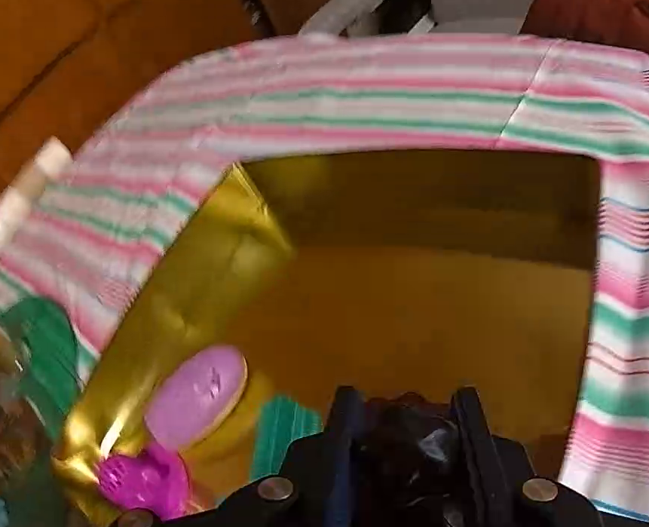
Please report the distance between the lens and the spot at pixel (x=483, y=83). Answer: 15.3 inches
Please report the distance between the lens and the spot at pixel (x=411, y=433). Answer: 4.1 inches
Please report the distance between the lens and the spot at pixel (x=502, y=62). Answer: 15.8 inches
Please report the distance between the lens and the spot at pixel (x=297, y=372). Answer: 11.1 inches
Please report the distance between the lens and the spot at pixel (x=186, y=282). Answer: 13.7 inches
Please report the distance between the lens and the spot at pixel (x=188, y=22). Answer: 39.7 inches
